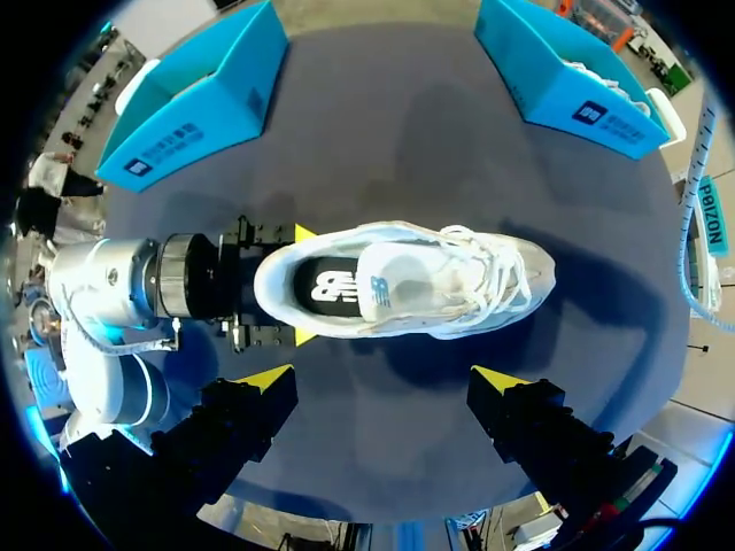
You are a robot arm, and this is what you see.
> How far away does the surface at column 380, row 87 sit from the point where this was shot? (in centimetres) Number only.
28.0
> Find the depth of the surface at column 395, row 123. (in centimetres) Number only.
27.7
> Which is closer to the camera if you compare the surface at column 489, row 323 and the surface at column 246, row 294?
surface at column 489, row 323
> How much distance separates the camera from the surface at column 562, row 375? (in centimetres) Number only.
25.6
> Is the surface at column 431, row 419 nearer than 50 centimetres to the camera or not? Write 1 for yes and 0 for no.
1
